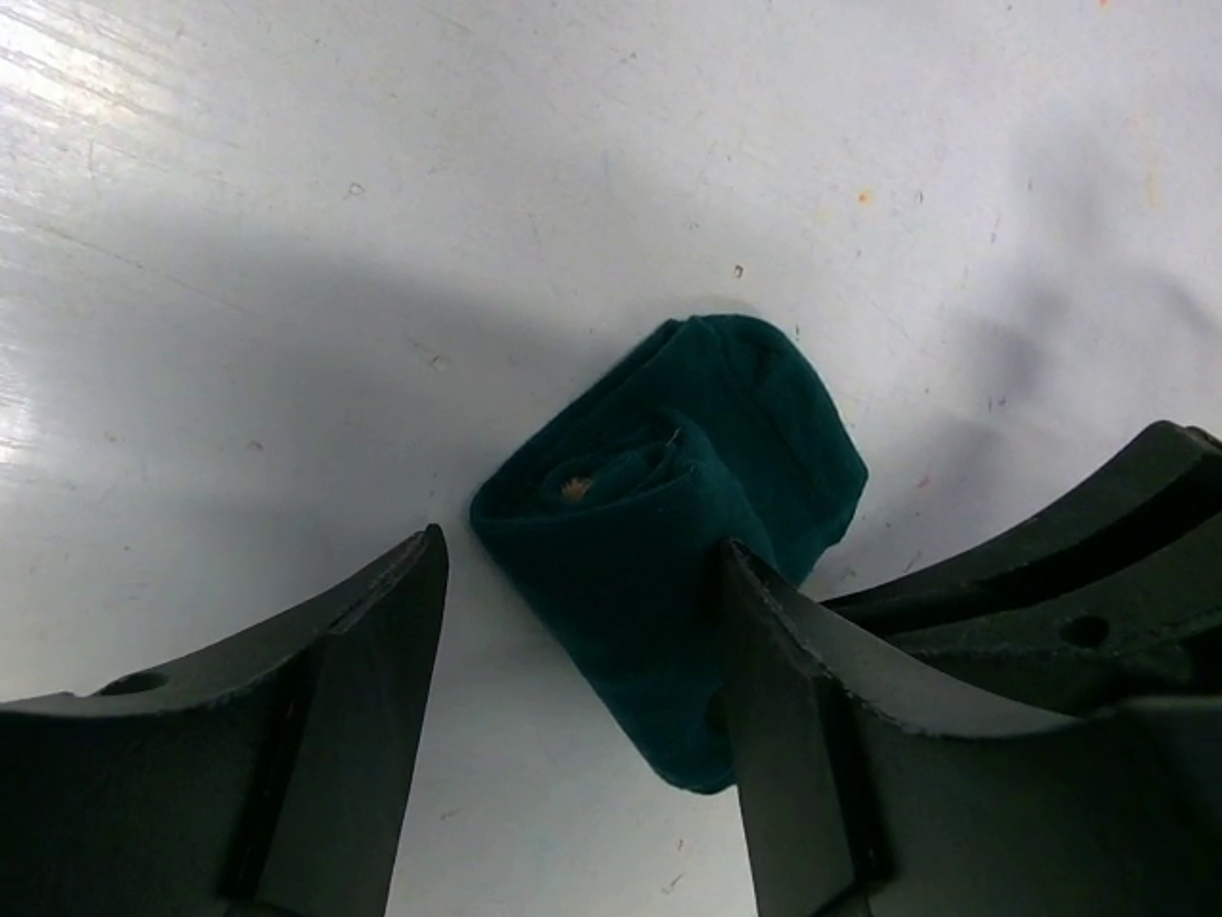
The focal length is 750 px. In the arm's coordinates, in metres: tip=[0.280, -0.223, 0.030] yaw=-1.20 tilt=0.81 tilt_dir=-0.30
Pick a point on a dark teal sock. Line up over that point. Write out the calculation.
Dark teal sock: at (680, 488)
Going straight down, the gripper lands at: (578, 552)
Error right in the image ≈ 0.017 m
Error up in the image ≈ 0.014 m
Image right, in the arm's axes = (cos(yaw), sin(yaw)) = (cos(-1.20), sin(-1.20)) = (0.362, -0.932)
Image up, in the arm's axes = (-sin(yaw), cos(yaw)) = (0.932, 0.362)
Move = error right × image right + error up × image up = 0.017 × (0.362, -0.932) + 0.014 × (0.932, 0.362) = (0.019, -0.011) m
New position = tip + move = (0.280, -0.223) + (0.019, -0.011) = (0.299, -0.234) m
Length of the move = √(0.019² + (-0.011)²) = 0.022 m
Lined up already (within 0.02 m)? 0.022 ≥ 0.02, so no
